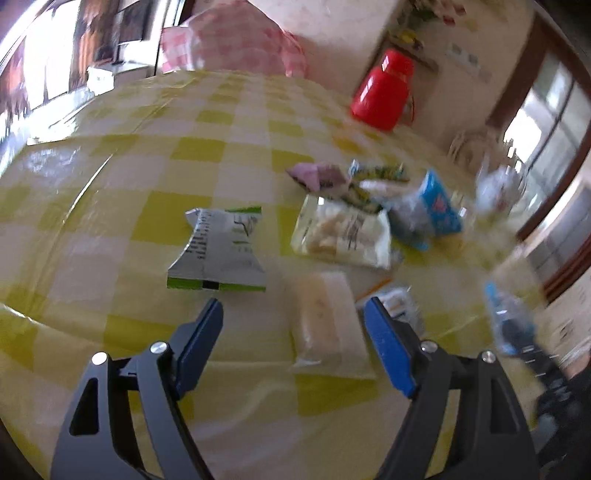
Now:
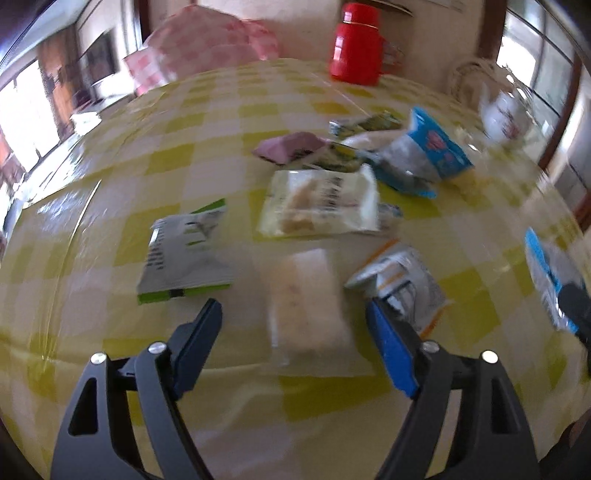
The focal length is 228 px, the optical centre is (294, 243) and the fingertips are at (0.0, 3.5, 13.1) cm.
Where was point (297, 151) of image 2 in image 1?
[322, 181]
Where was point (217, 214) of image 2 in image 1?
[255, 220]
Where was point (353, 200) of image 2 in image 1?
[370, 239]
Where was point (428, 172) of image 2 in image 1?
[427, 228]
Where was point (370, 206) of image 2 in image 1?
[384, 248]
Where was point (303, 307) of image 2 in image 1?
[329, 319]
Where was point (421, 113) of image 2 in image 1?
[433, 176]
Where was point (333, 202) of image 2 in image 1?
[354, 236]
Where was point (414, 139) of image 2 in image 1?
[424, 199]
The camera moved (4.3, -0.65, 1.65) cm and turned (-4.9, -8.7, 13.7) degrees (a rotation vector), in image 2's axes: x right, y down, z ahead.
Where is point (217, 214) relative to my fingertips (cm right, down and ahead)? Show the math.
In image 1: (255, 220)
Lens distortion: small
With the camera's turn undone = (255, 220) rotated by (4.9, 8.7, -13.7) degrees = (283, 207)
Shift in x = 283 - 217 = 66 px
Pixels from centre = 283 - 294 = -11 px
Depth = (focal length * move right - pixels from centre * move ahead) / shift = (228 * 4.3 - (-11) * 1.65) / 66 = (980.4 - (-18.15)) / 66 = 998.55 / 66 = 15.1 cm
Right of the camera ≈ -5.4 cm
Down from the camera ≈ -2.0 cm
Offset = (right, down, depth) - fingertips = (-5.4, -2.0, 15.1) - (0.0, 3.5, 13.1) = (-5.4, -5.5, 2.0) cm
Would the fingertips close on that exact spot? no
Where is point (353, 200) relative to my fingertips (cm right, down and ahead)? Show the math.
In image 1: (370, 239)
Lens distortion: small
With the camera's turn undone = (370, 239) rotated by (4.9, 8.7, -13.7) degrees = (406, 195)
Shift in x = 406 - 353 = 53 px
Pixels from centre = 406 - 294 = 112 px
Depth = (focal length * move right - pixels from centre * move ahead) / shift = (228 * 4.3 - 112 * 1.65) / 53 = (980.4 - 184.8) / 53 = 795.6 / 53 = 15.0 cm
Right of the camera = (x - centre x) * depth / focal length = (353 - 294) * 15.0 / 228 = 3.9 cm
Down from the camera = (y - centre y) * depth / focal length = (200 - 243) * 15.0 / 228 = -2.8 cm
Offset = (right, down, depth) - fingertips = (3.9, -2.8, 15.0) - (0.0, 3.5, 13.1) = (3.9, -6.3, 1.9) cm
Would the fingertips close on that exact spot? no
